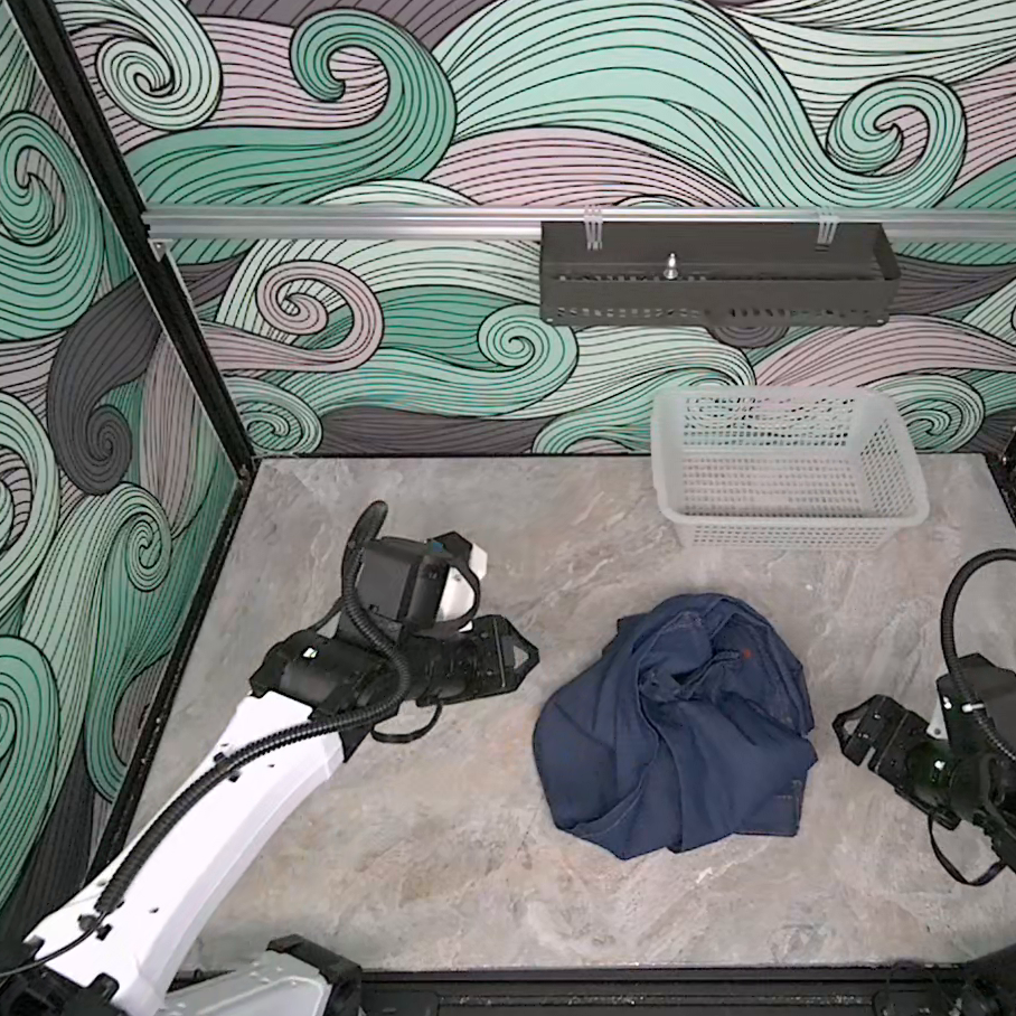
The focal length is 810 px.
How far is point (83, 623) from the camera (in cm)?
90.4
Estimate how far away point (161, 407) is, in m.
1.066
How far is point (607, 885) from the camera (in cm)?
84.3
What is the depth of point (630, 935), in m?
0.811
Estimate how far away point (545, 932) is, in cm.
81.5
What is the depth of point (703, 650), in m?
0.904
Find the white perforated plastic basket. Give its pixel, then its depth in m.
(736, 466), 1.239 m
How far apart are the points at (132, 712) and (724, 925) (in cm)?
73.5
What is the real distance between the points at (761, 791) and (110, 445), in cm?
83.7
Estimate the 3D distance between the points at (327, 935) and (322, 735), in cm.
42.4
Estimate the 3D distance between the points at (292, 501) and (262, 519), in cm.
5.0
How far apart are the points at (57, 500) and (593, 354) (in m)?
0.676
